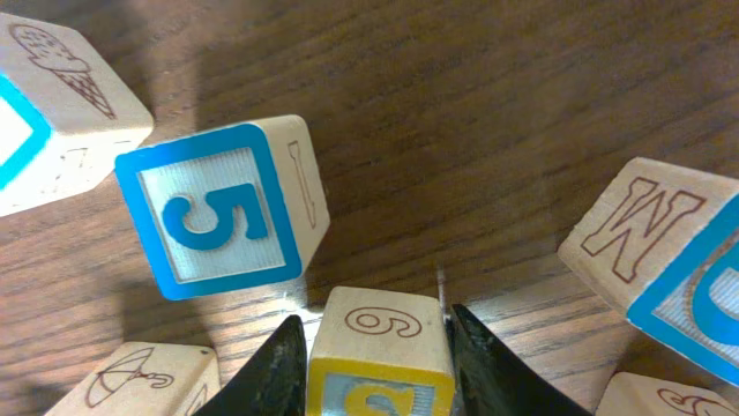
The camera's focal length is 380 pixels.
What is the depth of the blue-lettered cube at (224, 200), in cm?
6.9
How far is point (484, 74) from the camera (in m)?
0.088
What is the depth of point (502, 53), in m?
0.086
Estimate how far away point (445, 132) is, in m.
0.092
